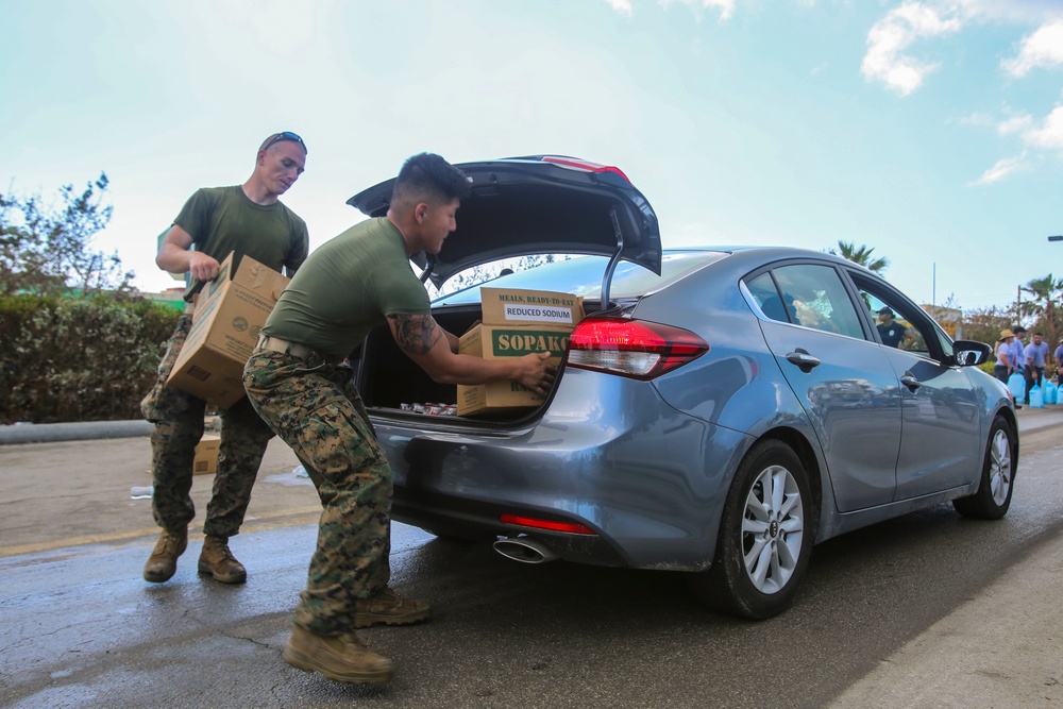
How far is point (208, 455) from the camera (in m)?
6.36
